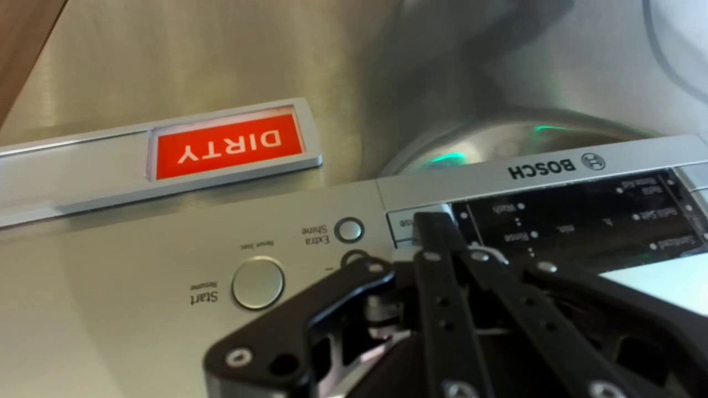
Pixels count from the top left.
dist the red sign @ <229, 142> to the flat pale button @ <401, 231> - 11 cm
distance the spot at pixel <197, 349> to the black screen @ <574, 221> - 17 cm
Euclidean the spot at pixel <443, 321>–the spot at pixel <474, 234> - 10 cm
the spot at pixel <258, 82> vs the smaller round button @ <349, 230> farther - the spot at pixel <258, 82>
